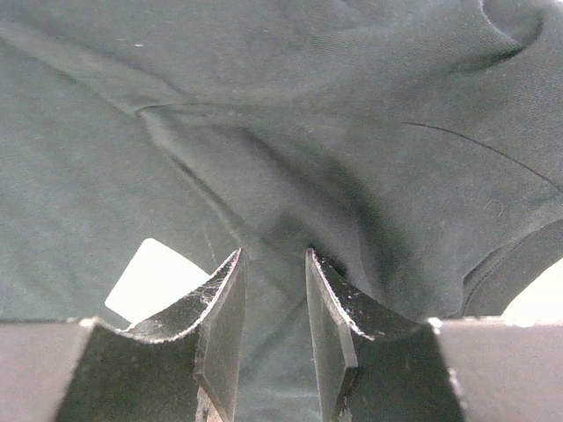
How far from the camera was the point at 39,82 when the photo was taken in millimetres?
161

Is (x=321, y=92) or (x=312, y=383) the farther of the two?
(x=312, y=383)

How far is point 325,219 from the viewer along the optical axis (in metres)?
0.169

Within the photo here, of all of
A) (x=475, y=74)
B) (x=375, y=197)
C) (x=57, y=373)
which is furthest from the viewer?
(x=375, y=197)

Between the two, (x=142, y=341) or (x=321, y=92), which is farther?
(x=321, y=92)

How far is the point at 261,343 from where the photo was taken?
199mm

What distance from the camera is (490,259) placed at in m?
0.181

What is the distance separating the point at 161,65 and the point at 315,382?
191 mm

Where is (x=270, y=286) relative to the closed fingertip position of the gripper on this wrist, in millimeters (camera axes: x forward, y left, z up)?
(40, 3, -20)

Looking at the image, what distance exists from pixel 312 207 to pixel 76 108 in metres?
0.124

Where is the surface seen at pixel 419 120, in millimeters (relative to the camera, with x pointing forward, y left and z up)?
(145, -59, 39)

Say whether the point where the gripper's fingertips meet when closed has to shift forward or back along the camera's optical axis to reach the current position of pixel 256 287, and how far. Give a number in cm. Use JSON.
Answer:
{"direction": "forward", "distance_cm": 4.0}

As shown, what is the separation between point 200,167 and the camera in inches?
6.51

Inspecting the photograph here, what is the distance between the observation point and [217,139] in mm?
163

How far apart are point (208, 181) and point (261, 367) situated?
11.5 centimetres

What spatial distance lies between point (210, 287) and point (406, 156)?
4.09 inches

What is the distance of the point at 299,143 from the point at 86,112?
0.340ft

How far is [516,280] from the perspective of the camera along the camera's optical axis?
18.5 centimetres

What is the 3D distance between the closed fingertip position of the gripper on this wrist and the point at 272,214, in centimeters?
2.9

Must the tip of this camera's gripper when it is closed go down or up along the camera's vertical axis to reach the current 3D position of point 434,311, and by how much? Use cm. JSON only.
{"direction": "down", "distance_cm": 2.8}

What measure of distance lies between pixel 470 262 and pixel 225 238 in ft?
0.410

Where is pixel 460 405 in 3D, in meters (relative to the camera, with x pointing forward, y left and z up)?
(0.031, -0.016, -0.017)

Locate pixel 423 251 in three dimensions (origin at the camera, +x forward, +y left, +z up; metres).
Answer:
(0.162, -0.068, -0.019)

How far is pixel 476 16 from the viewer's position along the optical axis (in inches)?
4.70

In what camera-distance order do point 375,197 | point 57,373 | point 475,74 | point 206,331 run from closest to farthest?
point 57,373 → point 206,331 → point 475,74 → point 375,197

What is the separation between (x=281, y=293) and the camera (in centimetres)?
19.0

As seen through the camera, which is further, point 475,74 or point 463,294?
point 463,294
